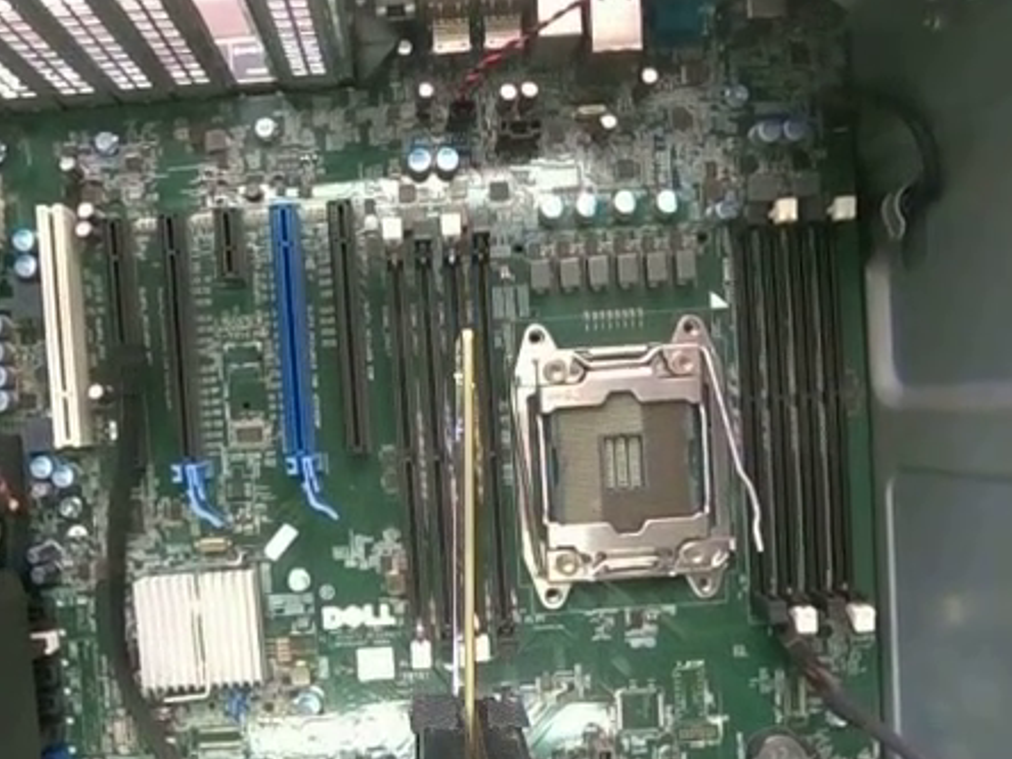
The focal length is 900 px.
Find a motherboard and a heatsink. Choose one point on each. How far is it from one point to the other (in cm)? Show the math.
Motherboard: pixel (630, 226), depth ≈ 32.6 cm
Heatsink: pixel (199, 618), depth ≈ 32.8 cm
Offset in the image plane ≈ 21.2 cm
Depth offset = 32.8 - 32.6 = 0.2 cm
Straight-line distance = sqrt(offset in the image plane^2 + depth offset^2) = sqrt(21.2^2 + 0.2^2) = 21.2 cm
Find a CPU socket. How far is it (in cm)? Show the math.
Pixel: (621, 459)
Opposite edges: (615, 347), (629, 576)
Span in pixels = sqrt((629 - 615)^2 + (576 - 347)^2) = 229 px
Physical span ≈ 8.4 cm
Distance from the camera = focal length * physical span / span in pixels = 900 * 8.4 / 229 = 33.0 cm
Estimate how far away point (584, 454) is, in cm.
32.7
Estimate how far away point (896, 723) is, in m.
0.326
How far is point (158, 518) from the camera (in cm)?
33.3
